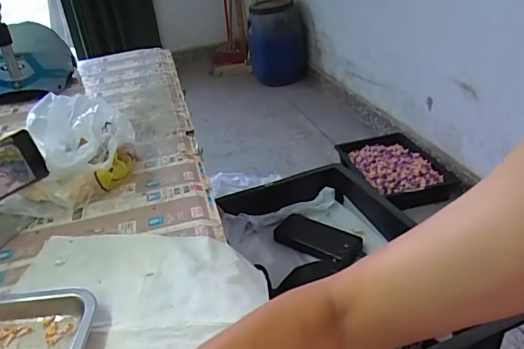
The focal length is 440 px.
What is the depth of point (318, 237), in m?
0.82
